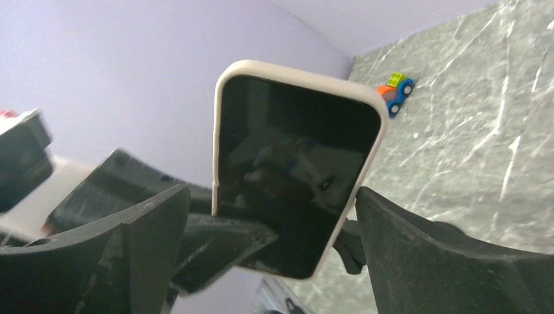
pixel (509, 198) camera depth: 38.6 centimeters
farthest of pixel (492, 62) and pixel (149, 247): pixel (492, 62)
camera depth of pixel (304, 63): 86.5 centimeters
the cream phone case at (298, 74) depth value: 11.4 centimeters
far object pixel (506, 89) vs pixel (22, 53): pixel (22, 53)
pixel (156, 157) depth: 71.1 centimeters
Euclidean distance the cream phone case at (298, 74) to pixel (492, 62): 52.6 centimeters
